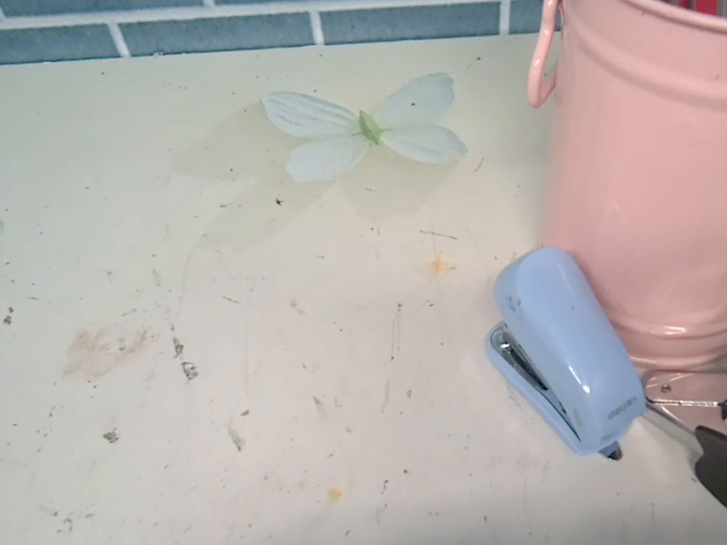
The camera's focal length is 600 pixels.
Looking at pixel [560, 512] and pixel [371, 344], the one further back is pixel [371, 344].
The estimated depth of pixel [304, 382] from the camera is 0.226m.
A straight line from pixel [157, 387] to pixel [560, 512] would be 0.149m long.
